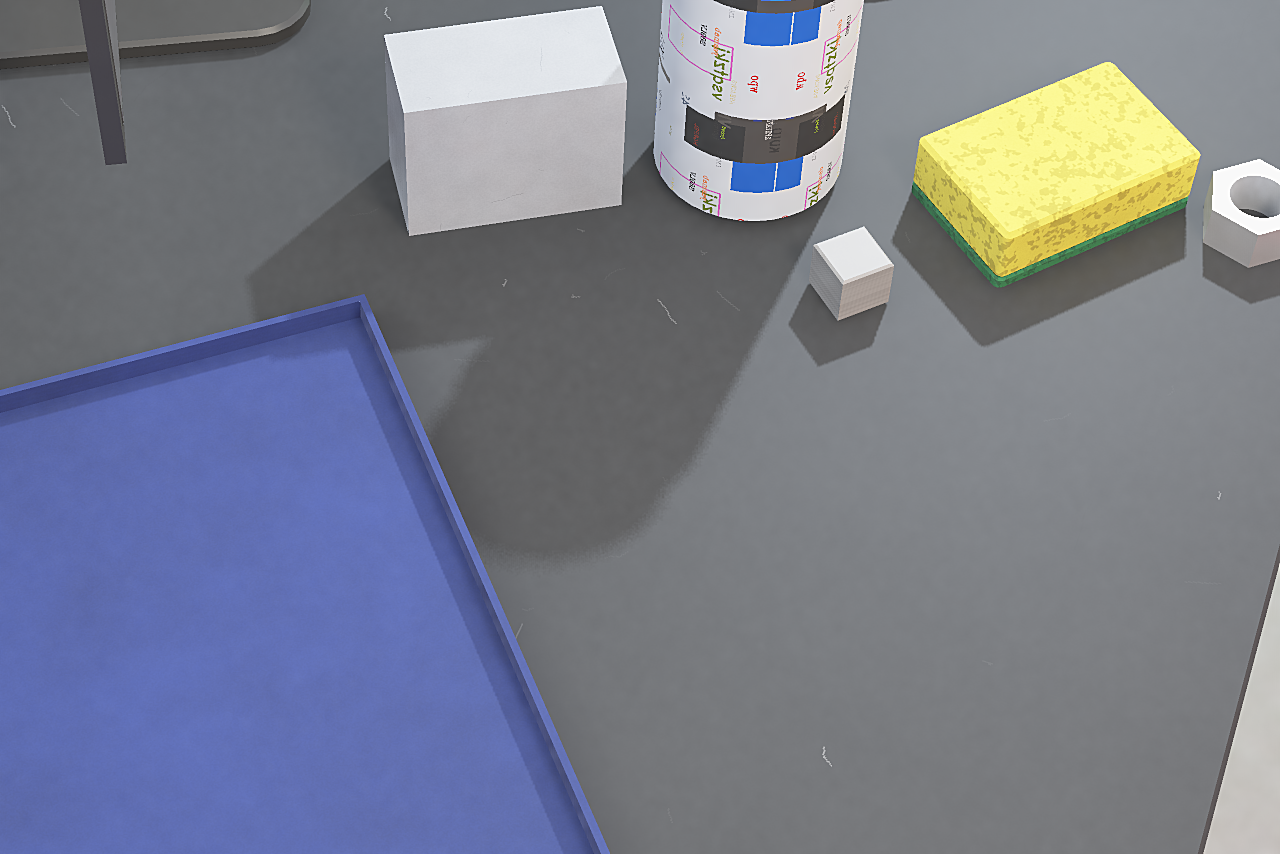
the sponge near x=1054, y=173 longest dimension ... 106 millimetres
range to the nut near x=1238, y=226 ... 1132 millimetres
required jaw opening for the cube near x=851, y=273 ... 34 millimetres
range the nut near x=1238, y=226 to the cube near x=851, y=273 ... 167 millimetres
